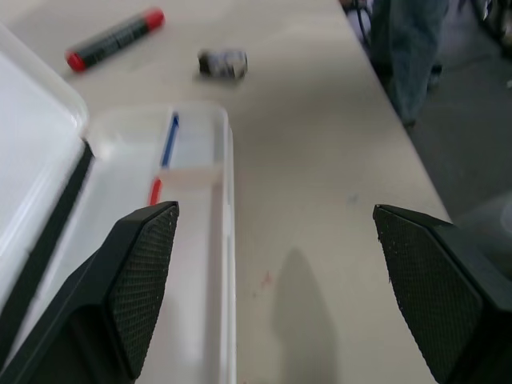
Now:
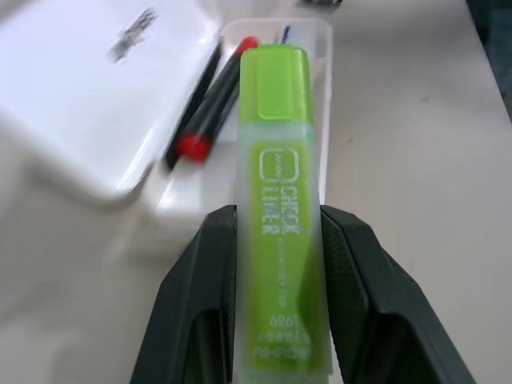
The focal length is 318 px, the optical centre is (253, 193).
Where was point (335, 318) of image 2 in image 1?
on the gripper
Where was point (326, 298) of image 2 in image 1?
on the gripper
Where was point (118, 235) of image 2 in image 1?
out of view
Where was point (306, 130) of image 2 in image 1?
moved
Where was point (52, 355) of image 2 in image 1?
out of view
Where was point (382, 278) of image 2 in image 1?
on the gripper
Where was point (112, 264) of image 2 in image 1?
out of view
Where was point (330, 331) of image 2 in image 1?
on the gripper
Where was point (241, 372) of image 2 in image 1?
out of view
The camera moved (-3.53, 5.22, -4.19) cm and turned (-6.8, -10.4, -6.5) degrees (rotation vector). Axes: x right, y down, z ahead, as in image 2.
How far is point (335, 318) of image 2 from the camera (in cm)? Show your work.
Match in image 1: it moves with the camera, so can't triangulate
Estimated depth ≈ 7.4 cm
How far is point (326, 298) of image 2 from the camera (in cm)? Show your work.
Match in image 1: it moves with the camera, so can't triangulate
Estimated depth ≈ 7.9 cm
